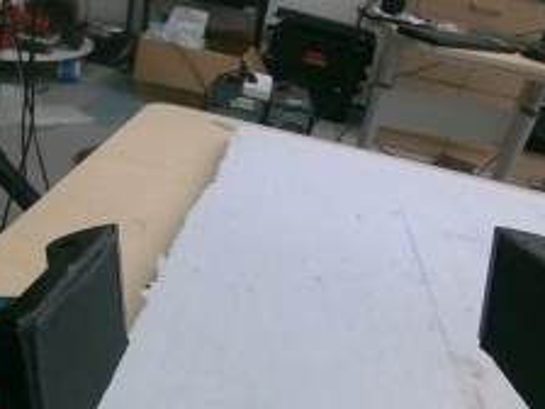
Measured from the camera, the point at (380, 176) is 43.1 cm away.
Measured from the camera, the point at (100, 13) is 320.6 cm away.
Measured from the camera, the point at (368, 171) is 43.8 cm away.
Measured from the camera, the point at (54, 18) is 289.1 cm away.
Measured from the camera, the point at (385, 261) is 30.6 cm away.
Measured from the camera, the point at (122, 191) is 35.1 cm away.
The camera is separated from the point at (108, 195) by 34.0 cm.
